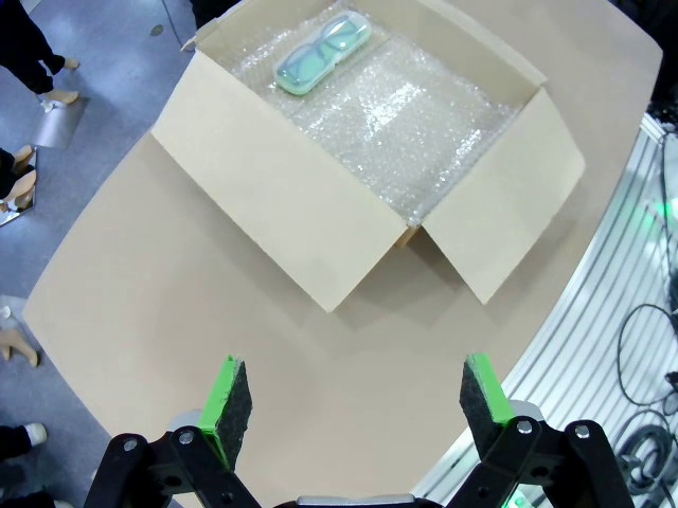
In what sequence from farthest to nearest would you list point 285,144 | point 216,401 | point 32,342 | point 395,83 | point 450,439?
point 32,342, point 395,83, point 450,439, point 285,144, point 216,401

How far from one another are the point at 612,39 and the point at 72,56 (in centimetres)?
251.4

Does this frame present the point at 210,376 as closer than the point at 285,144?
No

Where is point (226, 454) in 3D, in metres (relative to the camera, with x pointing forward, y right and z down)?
(0.105, -0.035, 0.060)

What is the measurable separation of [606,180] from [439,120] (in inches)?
10.93

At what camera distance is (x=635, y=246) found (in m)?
0.597

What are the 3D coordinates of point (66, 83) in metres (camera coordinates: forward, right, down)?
(1.609, -1.535, -0.997)

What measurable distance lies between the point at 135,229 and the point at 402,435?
1.445 ft

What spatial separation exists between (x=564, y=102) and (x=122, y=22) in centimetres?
229.2

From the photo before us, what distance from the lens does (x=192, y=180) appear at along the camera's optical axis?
0.486m

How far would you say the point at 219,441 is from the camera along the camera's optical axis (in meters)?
0.101

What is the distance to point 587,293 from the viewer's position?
0.581m

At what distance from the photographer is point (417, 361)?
44.1cm

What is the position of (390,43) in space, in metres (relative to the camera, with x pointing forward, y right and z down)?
(0.508, 0.077, -0.322)

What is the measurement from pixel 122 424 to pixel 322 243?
14.52 inches

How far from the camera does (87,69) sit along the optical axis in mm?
1617

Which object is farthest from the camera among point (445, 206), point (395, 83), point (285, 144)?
point (395, 83)

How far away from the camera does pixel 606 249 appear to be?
1.947 feet

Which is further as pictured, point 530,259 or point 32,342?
point 32,342

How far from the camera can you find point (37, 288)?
0.467 meters

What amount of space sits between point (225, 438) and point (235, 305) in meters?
0.363

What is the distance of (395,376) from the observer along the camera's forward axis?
0.438m
